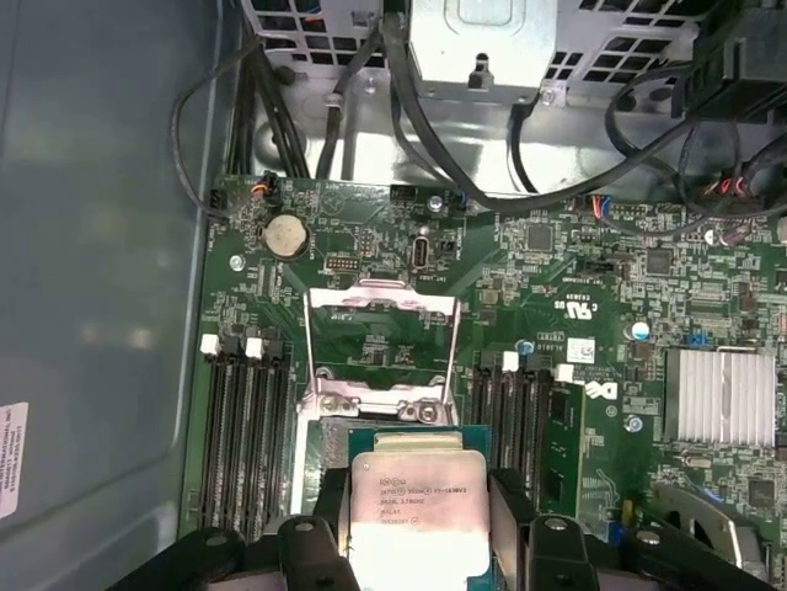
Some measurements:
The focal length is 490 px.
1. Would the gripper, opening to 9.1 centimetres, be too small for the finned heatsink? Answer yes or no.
No
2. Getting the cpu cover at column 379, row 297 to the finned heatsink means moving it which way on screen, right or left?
Right
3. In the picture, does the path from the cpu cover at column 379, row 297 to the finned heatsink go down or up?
Down
